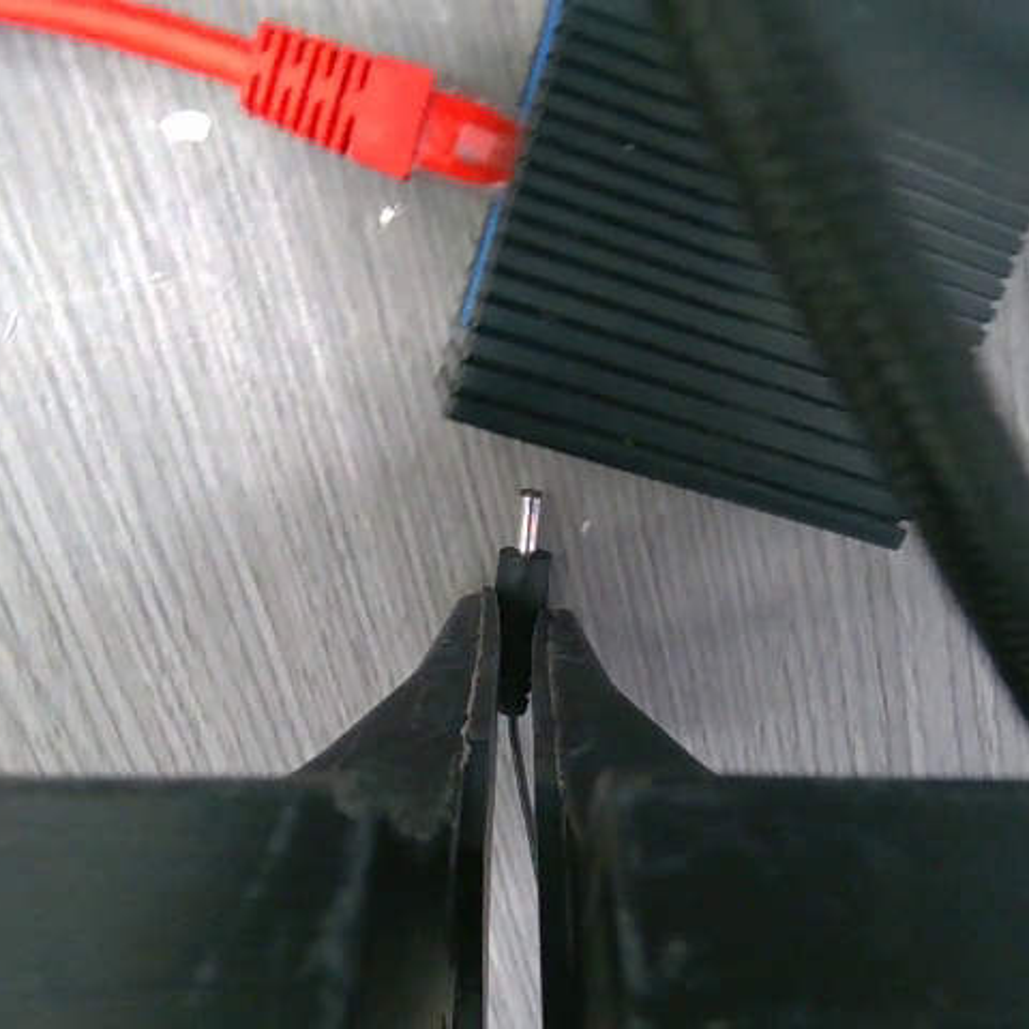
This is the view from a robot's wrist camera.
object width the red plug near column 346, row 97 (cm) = 1.3
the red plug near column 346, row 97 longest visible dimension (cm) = 3.4
